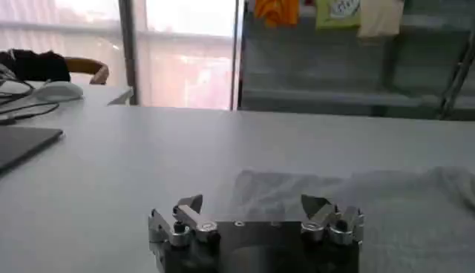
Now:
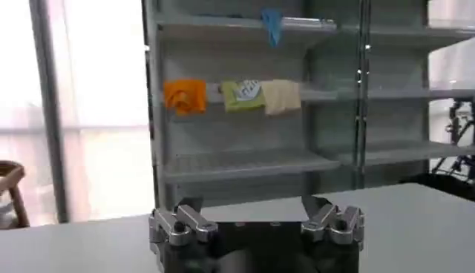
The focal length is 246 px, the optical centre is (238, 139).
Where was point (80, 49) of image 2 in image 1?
out of view
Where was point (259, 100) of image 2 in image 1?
[354, 19]
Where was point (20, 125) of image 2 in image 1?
[99, 24]
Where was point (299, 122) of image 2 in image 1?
[379, 53]
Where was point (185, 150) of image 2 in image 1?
[255, 69]
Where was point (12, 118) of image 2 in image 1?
[92, 17]
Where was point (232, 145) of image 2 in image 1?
[303, 70]
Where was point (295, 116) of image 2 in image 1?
[376, 47]
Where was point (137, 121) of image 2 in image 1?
[208, 33]
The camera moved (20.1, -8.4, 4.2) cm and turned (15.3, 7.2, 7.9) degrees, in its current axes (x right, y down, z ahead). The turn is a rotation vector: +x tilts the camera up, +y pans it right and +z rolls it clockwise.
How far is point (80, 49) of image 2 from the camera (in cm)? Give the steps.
Match in image 1: out of view, so can't triangulate
Estimated depth: about 151.3 cm
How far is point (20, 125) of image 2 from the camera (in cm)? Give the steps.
Match in image 1: (99, 24)
Lens distortion: small
With the camera's turn undone = (99, 24) rotated by (-15.3, -7.2, -7.9) degrees = (57, 112)
Parallax in x = 57 - 20 = 37 px
Pixels from centre = 57 - 238 = -181 px
Depth = (focal length * move right - pixels from centre * move ahead) / parallax = (246 * 20.1 - (-181) * 4.2) / 37 = (4944.6 - (-760.2)) / 37 = 5704.8 / 37 = 154.2 cm
